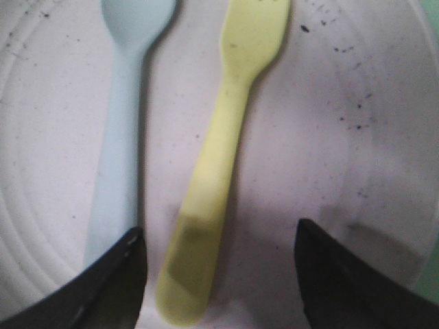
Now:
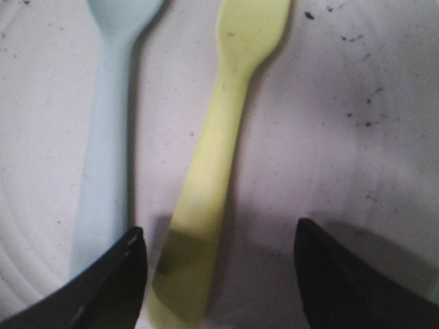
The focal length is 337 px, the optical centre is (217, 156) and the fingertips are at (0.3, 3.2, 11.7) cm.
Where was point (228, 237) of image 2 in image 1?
[230, 231]
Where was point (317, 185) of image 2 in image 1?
[312, 183]
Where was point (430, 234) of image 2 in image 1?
[416, 226]
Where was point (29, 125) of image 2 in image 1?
[47, 128]
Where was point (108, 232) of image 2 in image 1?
[120, 225]
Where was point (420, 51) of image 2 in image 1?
[404, 61]
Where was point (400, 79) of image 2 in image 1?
[388, 87]
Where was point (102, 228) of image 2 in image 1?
[114, 222]
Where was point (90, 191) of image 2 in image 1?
[104, 188]
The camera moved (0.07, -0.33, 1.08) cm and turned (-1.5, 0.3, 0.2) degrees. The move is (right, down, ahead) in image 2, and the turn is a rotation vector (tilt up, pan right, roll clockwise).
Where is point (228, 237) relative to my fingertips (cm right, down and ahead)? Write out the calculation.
In image 1: (230, 231)
Lens distortion: small
Corrected for the turn = (230, 231) rotated by (1.5, -0.3, -0.2) degrees = (228, 222)
Parallax in y = 222 - 237 = -15 px
Pixels from centre = 222 - 156 = 66 px
Depth = (focal length * move down - pixels from centre * move ahead) / parallax = (337 * (-0.33) - 66 * 1.08) / (-15) = (-111.21 - 71.28) / (-15) = -182.49 / (-15) = 12.2 cm
Right of the camera = (x - centre x) * depth / focal length = (228 - 217) * 12.2 / 337 = 0.4 cm
Down from the camera = (y - centre y) * depth / focal length = (237 - 156) * 12.2 / 337 = 2.9 cm
Offset = (right, down, depth) - fingertips = (0.4, 2.9, 12.2) - (0.3, 3.2, 11.7) = (0.1, -0.3, 0.5) cm
Between the fingers? maybe
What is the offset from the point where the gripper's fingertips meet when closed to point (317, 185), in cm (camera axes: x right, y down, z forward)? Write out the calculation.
In image 1: (312, 183)
Lens distortion: small
Corrected for the turn = (312, 183) rotated by (1.5, -0.3, -0.2) degrees = (310, 174)
Parallax in y = 174 - 185 = -11 px
Pixels from centre = 174 - 156 = 18 px
Depth = (focal length * move down - pixels from centre * move ahead) / parallax = (337 * (-0.33) - 18 * 1.08) / (-11) = (-111.21 - 19.44) / (-11) = -130.65 / (-11) = 11.9 cm
Right of the camera = (x - centre x) * depth / focal length = (317 - 217) * 11.9 / 337 = 3.5 cm
Down from the camera = (y - centre y) * depth / focal length = (185 - 156) * 11.9 / 337 = 1.0 cm
Offset = (right, down, depth) - fingertips = (3.5, 1.0, 11.9) - (0.3, 3.2, 11.7) = (3.2, -2.2, 0.2) cm
Between the fingers? no
